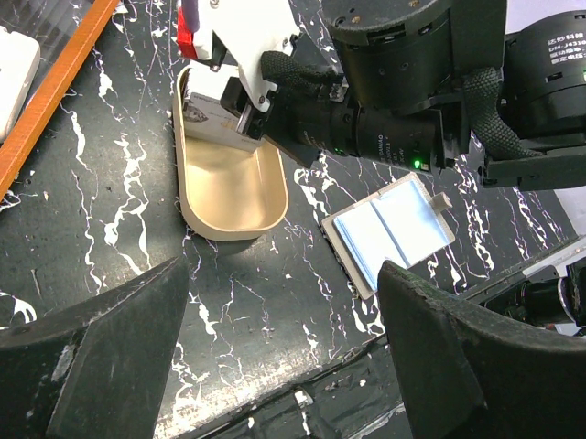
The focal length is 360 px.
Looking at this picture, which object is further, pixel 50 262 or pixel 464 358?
pixel 50 262

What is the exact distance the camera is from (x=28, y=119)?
0.992 feet

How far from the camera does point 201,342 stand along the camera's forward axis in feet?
1.070

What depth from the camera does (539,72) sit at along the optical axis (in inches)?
6.75

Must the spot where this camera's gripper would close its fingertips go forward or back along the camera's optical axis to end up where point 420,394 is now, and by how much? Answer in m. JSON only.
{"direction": "back", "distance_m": 0.049}

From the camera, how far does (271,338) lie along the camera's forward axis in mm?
354

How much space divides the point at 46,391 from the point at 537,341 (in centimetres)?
9.0

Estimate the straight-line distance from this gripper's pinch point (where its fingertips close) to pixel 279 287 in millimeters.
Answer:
231

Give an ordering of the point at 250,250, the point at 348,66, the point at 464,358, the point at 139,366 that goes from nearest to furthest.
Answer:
the point at 464,358 → the point at 139,366 → the point at 348,66 → the point at 250,250

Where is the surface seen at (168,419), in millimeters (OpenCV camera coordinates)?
(-98, 164, 296)

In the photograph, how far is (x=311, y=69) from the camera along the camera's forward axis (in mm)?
230

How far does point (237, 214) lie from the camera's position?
1.241 ft

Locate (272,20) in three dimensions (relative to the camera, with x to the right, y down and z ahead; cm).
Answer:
(-0.8, -12.0, 21.1)

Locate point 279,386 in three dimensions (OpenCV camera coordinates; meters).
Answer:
(-0.006, 0.158, 0.343)

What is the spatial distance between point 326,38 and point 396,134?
404 millimetres

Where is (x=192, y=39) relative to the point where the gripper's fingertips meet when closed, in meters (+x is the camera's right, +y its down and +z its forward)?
(-0.044, -0.109, 0.027)

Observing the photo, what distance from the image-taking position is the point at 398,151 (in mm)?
206

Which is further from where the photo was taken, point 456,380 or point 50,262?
point 50,262

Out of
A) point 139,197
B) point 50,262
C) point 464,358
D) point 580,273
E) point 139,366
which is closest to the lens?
point 464,358

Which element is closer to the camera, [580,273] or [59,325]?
[59,325]

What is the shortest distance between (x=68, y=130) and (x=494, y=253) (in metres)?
0.575

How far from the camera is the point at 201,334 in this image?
32.8cm

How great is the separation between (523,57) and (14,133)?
36.6cm

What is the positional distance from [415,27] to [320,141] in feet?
0.354

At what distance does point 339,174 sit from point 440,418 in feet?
1.274

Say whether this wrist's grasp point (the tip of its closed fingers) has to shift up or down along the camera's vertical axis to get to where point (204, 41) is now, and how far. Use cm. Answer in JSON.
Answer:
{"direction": "up", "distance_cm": 10.9}

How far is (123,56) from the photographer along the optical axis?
38.5 cm
